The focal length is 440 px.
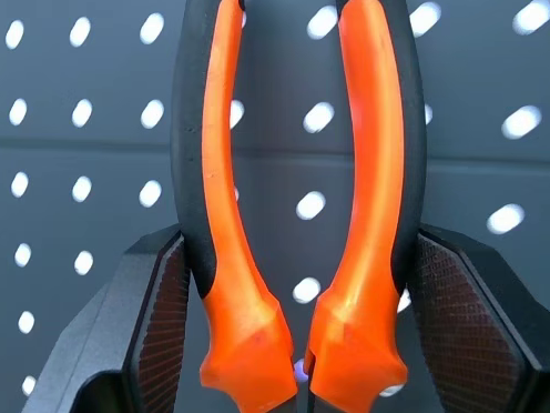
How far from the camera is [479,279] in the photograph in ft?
0.237

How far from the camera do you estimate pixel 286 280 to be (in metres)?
0.127

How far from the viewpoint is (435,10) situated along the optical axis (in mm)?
111

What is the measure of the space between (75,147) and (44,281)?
0.156ft

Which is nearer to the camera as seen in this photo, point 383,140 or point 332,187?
point 383,140

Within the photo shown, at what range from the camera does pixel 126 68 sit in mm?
131

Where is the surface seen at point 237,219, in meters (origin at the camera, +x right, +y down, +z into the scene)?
(-0.007, 0.002, 0.086)

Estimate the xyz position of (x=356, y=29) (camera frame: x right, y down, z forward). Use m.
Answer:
(0.017, -0.037, 0.092)

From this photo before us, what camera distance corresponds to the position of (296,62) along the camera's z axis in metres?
0.120

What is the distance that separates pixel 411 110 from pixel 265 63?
0.051m

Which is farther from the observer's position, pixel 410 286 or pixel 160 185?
pixel 160 185

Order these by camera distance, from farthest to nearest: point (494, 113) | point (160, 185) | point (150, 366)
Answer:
point (160, 185) > point (494, 113) > point (150, 366)

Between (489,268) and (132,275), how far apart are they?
59 millimetres

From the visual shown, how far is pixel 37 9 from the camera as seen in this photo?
138 millimetres

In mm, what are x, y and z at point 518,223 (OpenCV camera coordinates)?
(60, 4, 112)

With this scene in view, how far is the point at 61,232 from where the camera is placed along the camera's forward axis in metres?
0.143

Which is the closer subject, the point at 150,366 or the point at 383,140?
the point at 150,366

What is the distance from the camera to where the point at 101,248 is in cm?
13.9

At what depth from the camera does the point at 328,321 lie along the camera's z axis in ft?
0.273

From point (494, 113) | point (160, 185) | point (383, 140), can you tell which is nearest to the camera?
point (383, 140)

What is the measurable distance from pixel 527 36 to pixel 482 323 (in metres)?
0.077

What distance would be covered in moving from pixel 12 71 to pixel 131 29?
4.8 cm

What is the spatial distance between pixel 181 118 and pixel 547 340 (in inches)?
2.79
